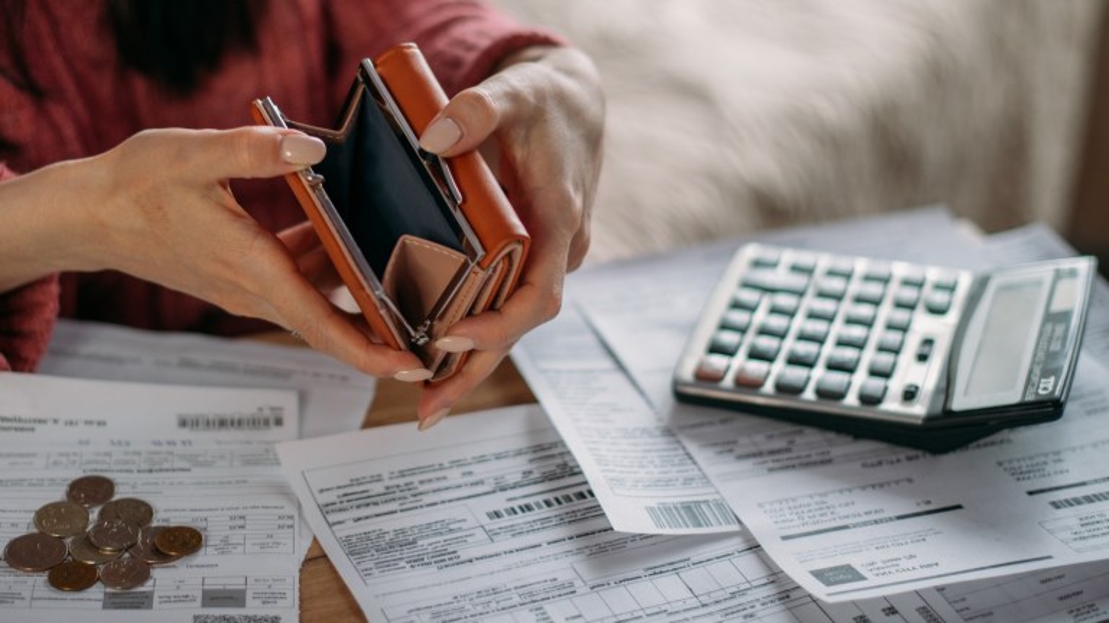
camera-nearest of pixel <962, 383> and pixel <465, 9> - Pixel <962, 383>
the open wallet at pixel <406, 211> depth - 71.5 cm
pixel <185, 35> or pixel <729, 461> in front - Pixel <729, 461>
the calculator range from camera - 82.1 cm
